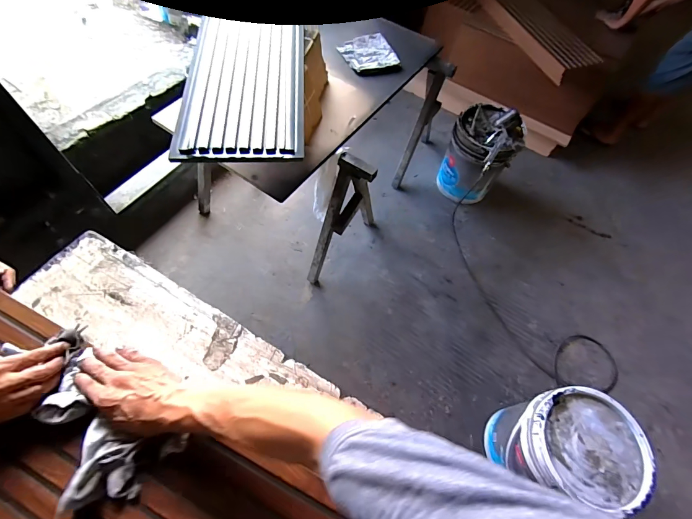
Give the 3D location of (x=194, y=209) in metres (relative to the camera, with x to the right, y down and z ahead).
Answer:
(-0.699, -0.234, 1.601)

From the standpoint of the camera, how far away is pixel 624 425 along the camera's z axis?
96.7 cm

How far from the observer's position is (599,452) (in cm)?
93.4

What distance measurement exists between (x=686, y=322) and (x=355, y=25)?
6.544 feet

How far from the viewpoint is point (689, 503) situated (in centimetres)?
121.7

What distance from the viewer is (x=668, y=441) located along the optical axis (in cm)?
133.6

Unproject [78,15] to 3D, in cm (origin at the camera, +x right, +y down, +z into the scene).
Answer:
(-153.7, -140.4, 199.4)

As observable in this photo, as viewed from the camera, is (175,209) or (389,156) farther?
(389,156)

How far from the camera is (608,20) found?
1.836 meters

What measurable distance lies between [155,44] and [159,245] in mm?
1329

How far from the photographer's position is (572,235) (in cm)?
178.2

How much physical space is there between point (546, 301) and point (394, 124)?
4.083 ft

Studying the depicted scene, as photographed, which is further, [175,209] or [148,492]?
[175,209]

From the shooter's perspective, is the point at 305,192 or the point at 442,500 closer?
the point at 442,500

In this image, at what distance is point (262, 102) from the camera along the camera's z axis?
0.914 m

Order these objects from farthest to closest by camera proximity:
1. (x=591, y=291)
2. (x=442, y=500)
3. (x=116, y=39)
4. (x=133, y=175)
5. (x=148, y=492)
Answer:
(x=116, y=39) → (x=591, y=291) → (x=133, y=175) → (x=148, y=492) → (x=442, y=500)

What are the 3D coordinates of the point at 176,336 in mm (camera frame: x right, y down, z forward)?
(-264, 120, 541)

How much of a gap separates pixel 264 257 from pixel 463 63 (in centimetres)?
151.2

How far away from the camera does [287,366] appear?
53.0 cm

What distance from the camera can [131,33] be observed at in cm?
203.7

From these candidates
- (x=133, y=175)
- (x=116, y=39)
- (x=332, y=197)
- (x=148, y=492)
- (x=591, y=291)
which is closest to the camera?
(x=148, y=492)

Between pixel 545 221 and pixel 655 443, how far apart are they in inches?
41.17

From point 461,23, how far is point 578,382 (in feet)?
5.931
